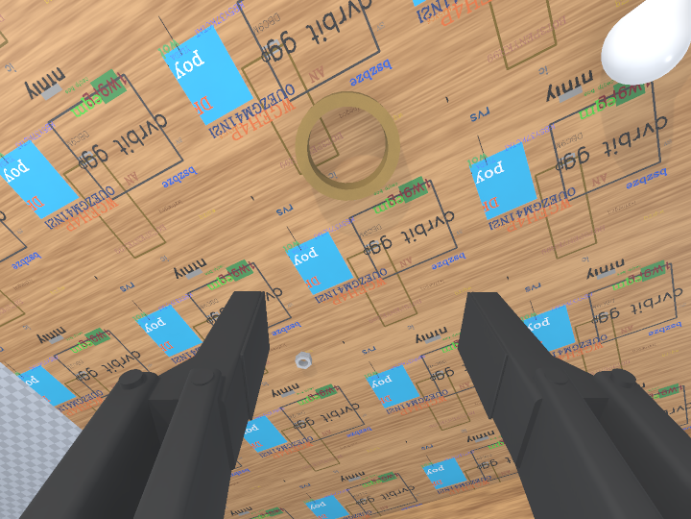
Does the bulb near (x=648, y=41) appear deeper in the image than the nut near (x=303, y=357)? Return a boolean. False
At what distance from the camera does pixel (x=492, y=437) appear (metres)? 0.573 m.
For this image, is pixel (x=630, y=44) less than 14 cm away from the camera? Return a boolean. False
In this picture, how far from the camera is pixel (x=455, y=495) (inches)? 25.2 in.
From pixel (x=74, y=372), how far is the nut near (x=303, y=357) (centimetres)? 31.5 cm.
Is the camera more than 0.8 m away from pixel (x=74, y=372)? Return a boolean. False
